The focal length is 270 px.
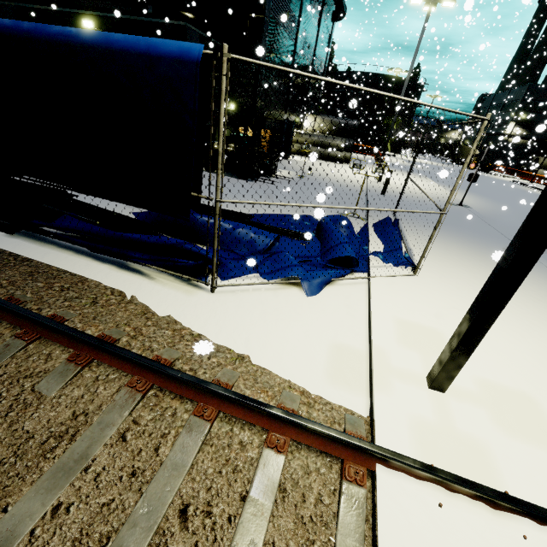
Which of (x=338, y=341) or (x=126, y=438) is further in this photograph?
(x=338, y=341)

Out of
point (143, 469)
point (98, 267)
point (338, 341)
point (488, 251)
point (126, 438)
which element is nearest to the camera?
point (143, 469)

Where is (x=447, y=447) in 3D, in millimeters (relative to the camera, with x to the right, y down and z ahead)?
(1668, 1668, 2623)

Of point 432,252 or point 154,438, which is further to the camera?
point 432,252

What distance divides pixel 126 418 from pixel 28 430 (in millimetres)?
735

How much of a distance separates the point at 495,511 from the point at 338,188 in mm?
13659

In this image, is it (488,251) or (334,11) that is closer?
(488,251)

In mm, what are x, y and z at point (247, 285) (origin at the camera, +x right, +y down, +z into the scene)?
(-438, 194, 4594)

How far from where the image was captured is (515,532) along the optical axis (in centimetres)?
211

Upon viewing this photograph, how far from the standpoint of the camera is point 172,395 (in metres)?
2.74

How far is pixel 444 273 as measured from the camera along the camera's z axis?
20.5ft

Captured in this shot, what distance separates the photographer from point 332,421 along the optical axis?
279 cm

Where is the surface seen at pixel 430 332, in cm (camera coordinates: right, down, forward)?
(240, 91, 419)

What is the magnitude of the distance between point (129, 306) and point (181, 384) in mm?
1715

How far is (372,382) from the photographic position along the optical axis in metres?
3.24

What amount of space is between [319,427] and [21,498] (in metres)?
2.24

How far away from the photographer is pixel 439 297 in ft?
17.1

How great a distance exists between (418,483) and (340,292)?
3140 millimetres

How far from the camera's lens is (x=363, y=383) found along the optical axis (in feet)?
10.9

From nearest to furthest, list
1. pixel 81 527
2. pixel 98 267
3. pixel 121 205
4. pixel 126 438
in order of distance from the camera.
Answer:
pixel 81 527
pixel 126 438
pixel 98 267
pixel 121 205

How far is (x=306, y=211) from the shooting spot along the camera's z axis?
9547 millimetres

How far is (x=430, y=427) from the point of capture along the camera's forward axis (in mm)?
2785

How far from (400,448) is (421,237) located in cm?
735
